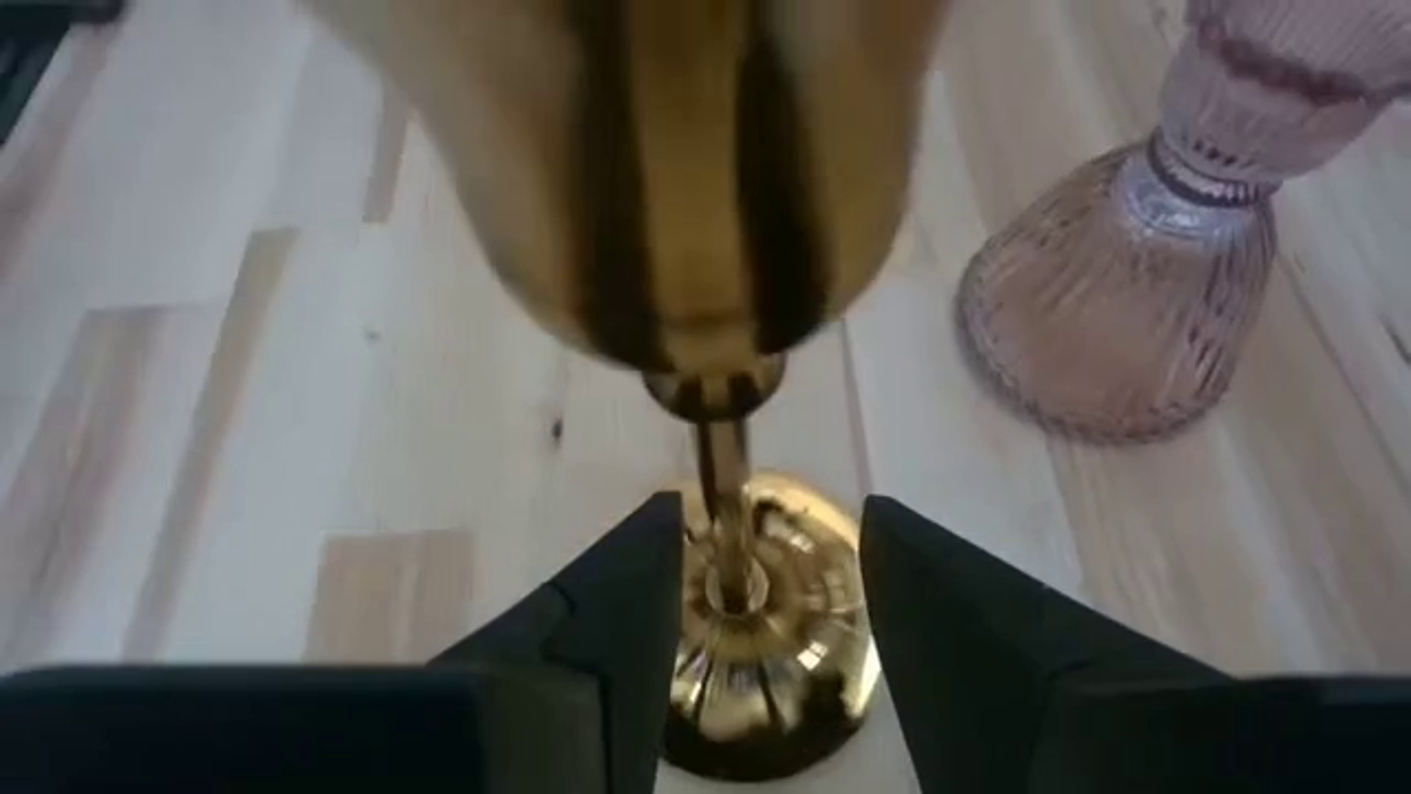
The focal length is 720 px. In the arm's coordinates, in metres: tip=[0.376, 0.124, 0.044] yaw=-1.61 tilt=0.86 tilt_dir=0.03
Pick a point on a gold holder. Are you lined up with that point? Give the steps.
Gold holder: pixel (777, 653)
Where the gripper would land if lowered straight down: (776, 522)
Gap right in the image: about 0.000 m
Gap up in the image: about -0.012 m
Image right, in the arm's axes = (cos(yaw), sin(yaw)) = (cos(-1.61), sin(-1.61)) = (-0.039, -0.999)
Image up, in the arm's axes = (-sin(yaw), cos(yaw)) = (0.999, -0.039)
Move = gap right * image right + gap up * image up = 0.000 * (-0.039, -0.999) + (-0.012) * (0.999, -0.039) = (-0.012, 0.000) m
New position = tip + move = (0.376, 0.124) + (-0.012, 0.000) = (0.364, 0.124) m
Length of the move = sqrt((-0.012)^2 + 0.000^2) = 0.012 m
Lined up (within 0.02 m)? 0.012 < 0.02, so yes
